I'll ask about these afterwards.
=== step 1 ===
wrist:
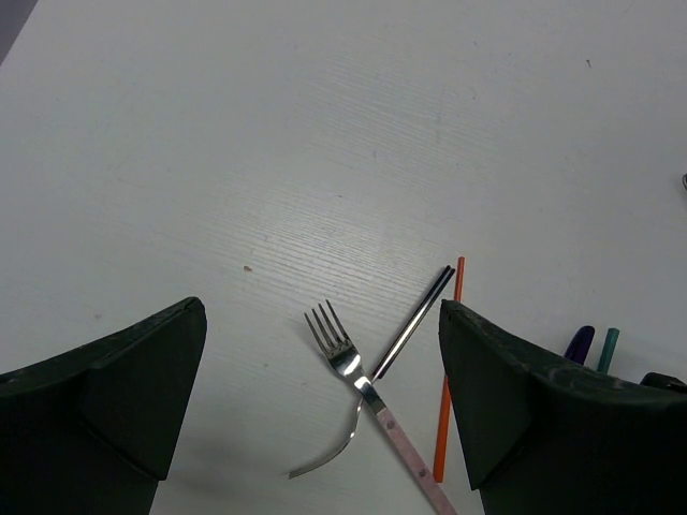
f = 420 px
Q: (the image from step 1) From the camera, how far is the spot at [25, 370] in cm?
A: 8.4 cm
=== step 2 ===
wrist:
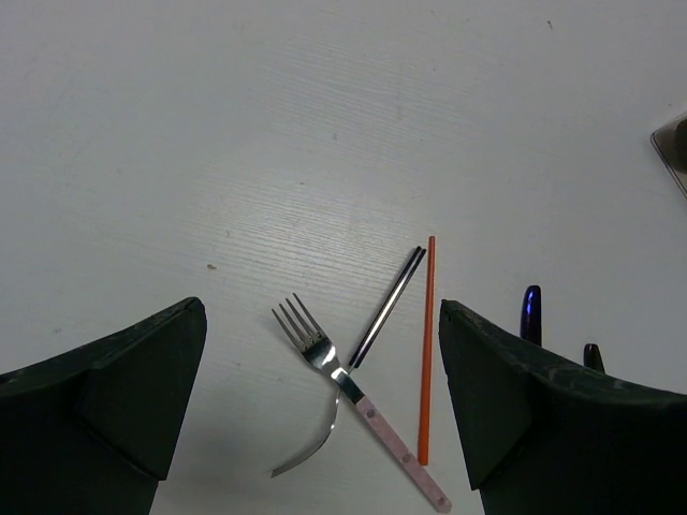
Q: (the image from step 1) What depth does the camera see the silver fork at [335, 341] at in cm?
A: 34.6 cm
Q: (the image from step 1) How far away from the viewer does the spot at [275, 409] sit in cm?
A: 33.1 cm
